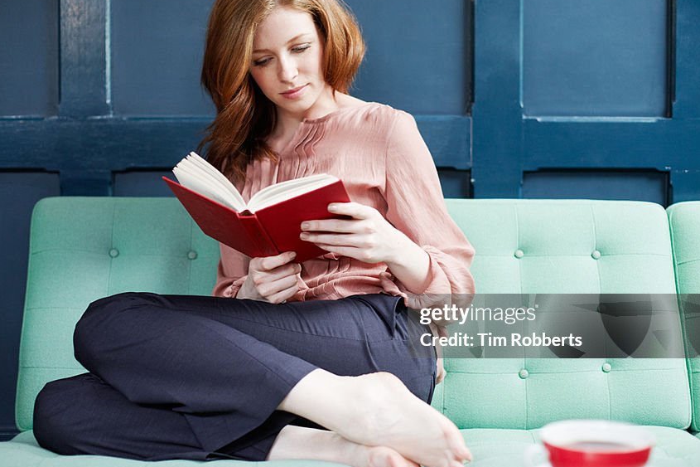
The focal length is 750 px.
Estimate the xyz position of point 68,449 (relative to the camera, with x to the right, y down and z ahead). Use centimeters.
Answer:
(-47, 36, 123)

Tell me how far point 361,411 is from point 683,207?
0.97 metres

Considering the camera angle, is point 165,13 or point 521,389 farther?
point 165,13

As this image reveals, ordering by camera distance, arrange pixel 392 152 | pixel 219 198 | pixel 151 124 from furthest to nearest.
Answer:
pixel 151 124 → pixel 392 152 → pixel 219 198

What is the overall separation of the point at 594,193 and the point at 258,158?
938mm

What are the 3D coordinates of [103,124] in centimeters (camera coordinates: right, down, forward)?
(-64, -28, 194)

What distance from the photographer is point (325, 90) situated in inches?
62.9

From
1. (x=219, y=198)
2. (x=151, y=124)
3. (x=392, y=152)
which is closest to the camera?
(x=219, y=198)

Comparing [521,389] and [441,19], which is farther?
[441,19]

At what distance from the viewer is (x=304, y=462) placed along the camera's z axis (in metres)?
1.16

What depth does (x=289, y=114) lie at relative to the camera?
1.62 metres

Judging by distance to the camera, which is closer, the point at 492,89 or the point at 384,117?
the point at 384,117

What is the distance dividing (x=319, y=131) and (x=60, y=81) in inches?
32.0

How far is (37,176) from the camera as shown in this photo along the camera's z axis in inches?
77.7

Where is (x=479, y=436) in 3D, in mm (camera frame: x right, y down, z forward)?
(247, 389, 1447)

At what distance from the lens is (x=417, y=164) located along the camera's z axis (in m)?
1.44

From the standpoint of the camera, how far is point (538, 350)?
1.56 m

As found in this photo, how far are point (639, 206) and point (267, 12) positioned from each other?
90cm

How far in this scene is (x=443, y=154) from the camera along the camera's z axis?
1.96 m

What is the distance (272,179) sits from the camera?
1565mm

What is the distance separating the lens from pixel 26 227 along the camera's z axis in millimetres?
1991

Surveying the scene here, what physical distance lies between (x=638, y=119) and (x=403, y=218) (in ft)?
2.91

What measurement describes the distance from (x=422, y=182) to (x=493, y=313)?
0.35 meters
